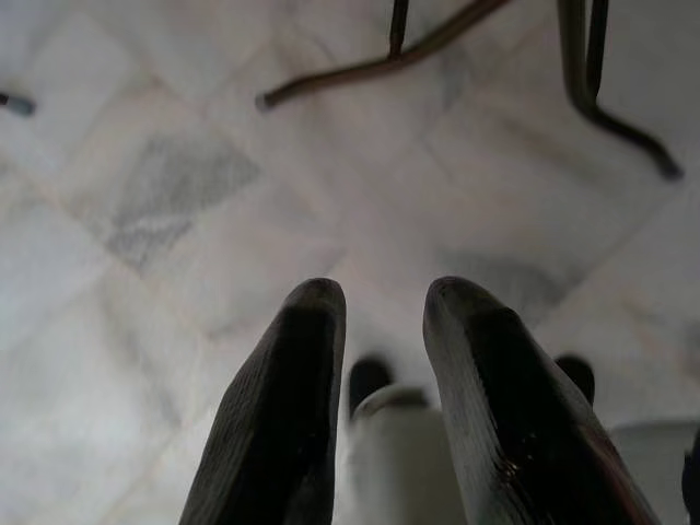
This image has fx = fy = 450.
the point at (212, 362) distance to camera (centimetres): 64.7
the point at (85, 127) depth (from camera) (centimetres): 69.0
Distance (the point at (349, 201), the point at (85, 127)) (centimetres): 43.1
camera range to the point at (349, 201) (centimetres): 65.6
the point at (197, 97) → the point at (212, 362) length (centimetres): 40.5
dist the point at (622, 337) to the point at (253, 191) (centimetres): 57.8
